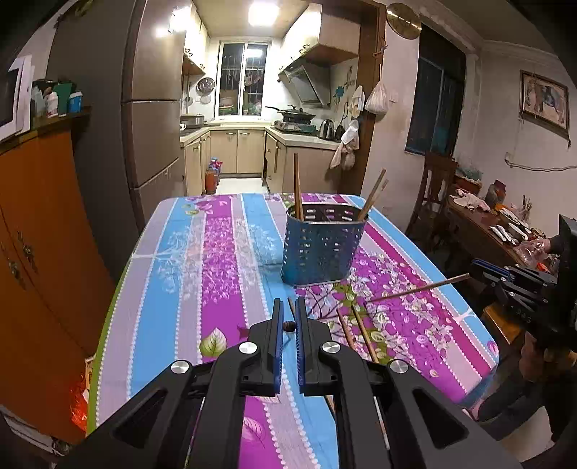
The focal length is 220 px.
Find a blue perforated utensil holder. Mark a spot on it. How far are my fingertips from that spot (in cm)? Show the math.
Where the fingertips would meet: at (287, 303), depth ≈ 13.1 cm
Blue perforated utensil holder: at (321, 245), depth ≈ 38.0 cm
Forward = object depth - fingertip depth = 38.0 - 13.1 = 24.9 cm
Right of the fingertips ≈ 5.8 cm
Down from the fingertips ≈ -3.6 cm
Distance = sqrt(forward^2 + right^2 + down^2) = sqrt(24.9^2 + 5.8^2 + (-3.6)^2) = 25.8 cm
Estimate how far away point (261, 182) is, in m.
3.067
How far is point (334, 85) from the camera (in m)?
1.827
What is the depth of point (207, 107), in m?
2.788
